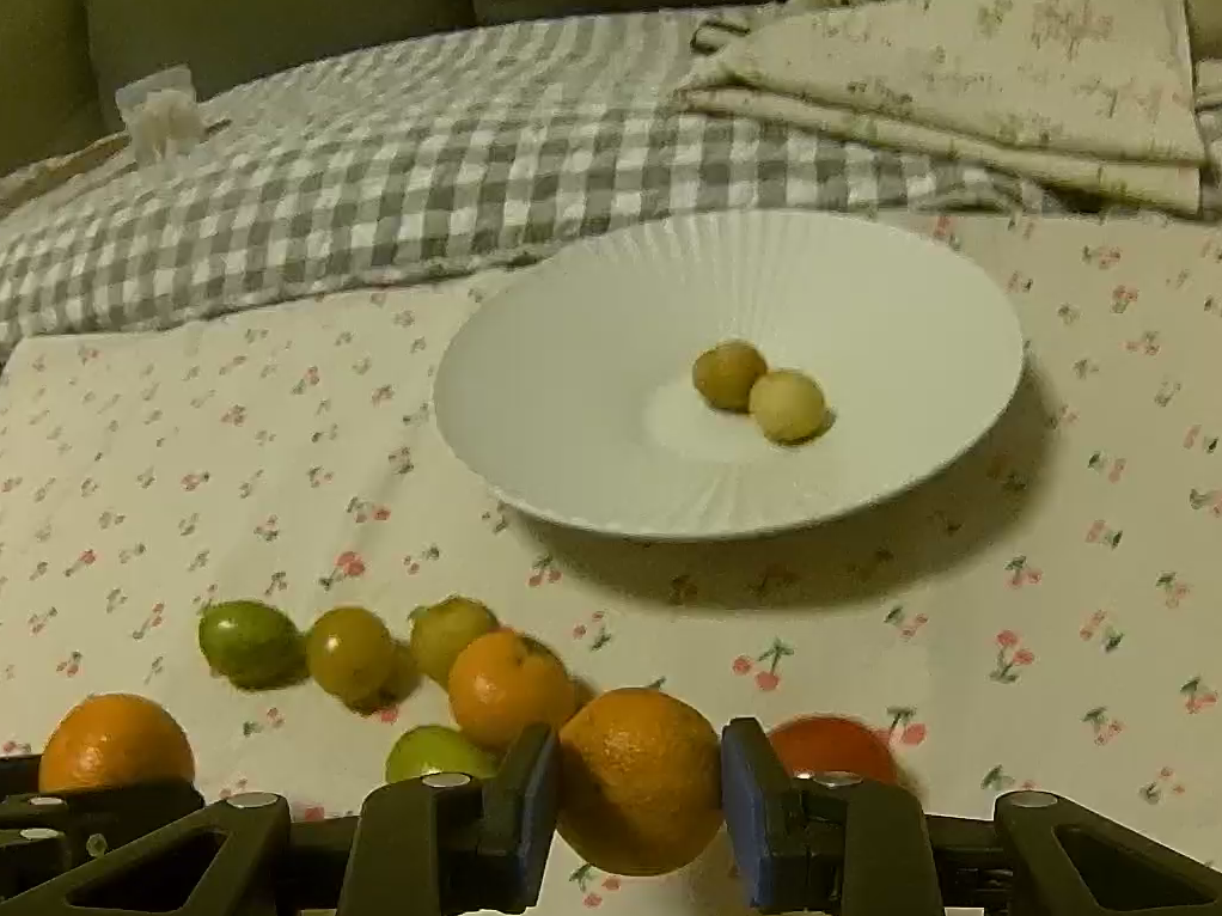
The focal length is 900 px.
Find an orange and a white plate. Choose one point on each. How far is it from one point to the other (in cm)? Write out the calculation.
Orange: pixel (636, 755), depth ≈ 12.9 cm
White plate: pixel (569, 404), depth ≈ 34.1 cm
Difference in the image plane ≈ 8.5 cm
Depth difference = 34.1 - 12.9 = 21.2 cm
Distance = √(difference in the image plane² + depth difference²) = √(8.5² + 21.2²) = 22.8 cm
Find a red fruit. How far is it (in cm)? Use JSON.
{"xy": [822, 744], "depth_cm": 19.7}
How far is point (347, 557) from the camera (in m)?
0.319
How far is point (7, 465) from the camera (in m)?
0.436
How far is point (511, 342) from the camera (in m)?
0.352
